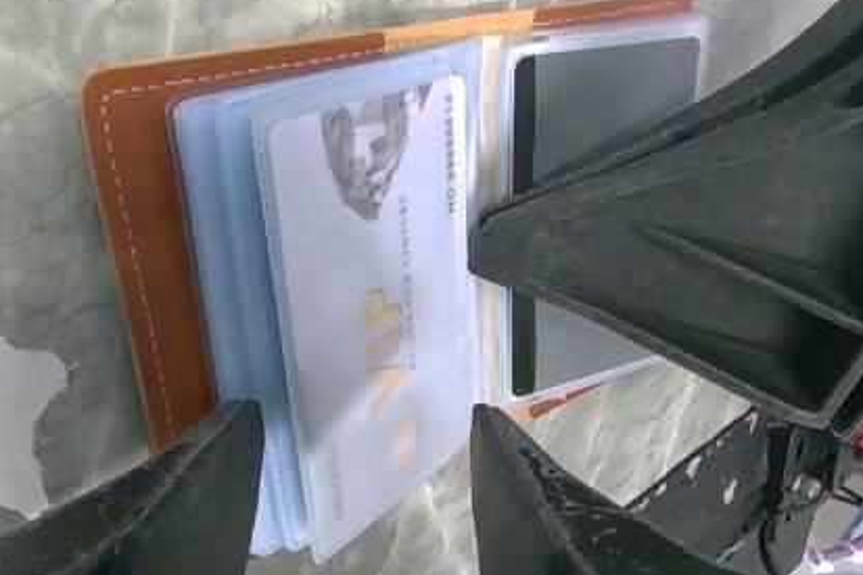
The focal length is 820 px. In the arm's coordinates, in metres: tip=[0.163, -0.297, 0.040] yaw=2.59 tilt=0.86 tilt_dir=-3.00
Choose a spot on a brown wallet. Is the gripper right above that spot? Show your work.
Brown wallet: at (122, 101)
Spot straight below the gripper: (338, 392)
Gap right in the image ≈ -0.033 m
Gap up in the image ≈ 0.058 m
Image right, in the arm's axes = (cos(yaw), sin(yaw)) = (cos(2.59), sin(2.59)) = (-0.852, 0.524)
Image up, in the arm's axes = (-sin(yaw), cos(yaw)) = (-0.524, -0.852)
Move = gap right · image right + gap up · image up = -0.033 · (-0.852, 0.524) + 0.058 · (-0.524, -0.852) = (-0.002, -0.067) m
Goal = tip + move = (0.163, -0.297) + (-0.002, -0.067) = (0.161, -0.364) m
Length of the move = √((-0.002)² + (-0.067)²) = 0.067 m
Lined up (within 0.02 m)? 0.067 ≥ 0.02, so no
